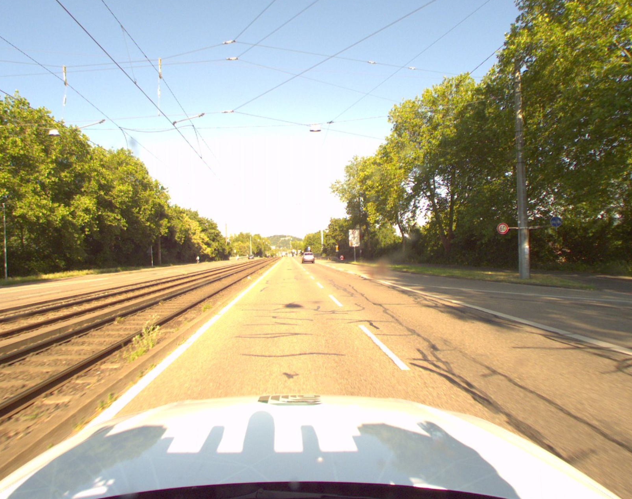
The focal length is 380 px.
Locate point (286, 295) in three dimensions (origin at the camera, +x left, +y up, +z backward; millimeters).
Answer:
(1153, -1689, -14104)

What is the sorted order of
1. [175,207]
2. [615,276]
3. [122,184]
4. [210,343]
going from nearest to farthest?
[210,343] < [615,276] < [122,184] < [175,207]

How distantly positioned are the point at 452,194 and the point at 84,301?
96.2 feet

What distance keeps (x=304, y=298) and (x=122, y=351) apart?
760 cm

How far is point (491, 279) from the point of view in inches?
859

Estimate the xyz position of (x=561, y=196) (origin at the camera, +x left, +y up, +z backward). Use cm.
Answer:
(-1405, 302, -2334)

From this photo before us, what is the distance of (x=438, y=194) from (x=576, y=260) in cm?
1165

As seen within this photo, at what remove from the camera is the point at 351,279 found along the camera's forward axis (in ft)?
73.0

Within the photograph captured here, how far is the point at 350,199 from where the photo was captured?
200 ft

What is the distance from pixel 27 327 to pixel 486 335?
10.6 m

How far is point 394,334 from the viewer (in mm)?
7202

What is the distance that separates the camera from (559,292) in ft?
50.2

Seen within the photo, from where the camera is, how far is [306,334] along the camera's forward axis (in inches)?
284

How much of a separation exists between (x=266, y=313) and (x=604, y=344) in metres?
6.71

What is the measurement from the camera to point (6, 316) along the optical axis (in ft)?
34.2

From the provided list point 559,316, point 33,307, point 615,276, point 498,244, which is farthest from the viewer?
point 498,244

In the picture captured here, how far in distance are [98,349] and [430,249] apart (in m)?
42.4

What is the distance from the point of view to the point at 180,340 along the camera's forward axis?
6489 mm

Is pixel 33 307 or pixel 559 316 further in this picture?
pixel 33 307

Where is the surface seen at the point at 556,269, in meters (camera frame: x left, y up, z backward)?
(-15.94, -1.32, -27.00)

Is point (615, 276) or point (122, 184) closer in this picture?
point (615, 276)

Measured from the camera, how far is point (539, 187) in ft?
79.4

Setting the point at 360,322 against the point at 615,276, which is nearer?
the point at 360,322
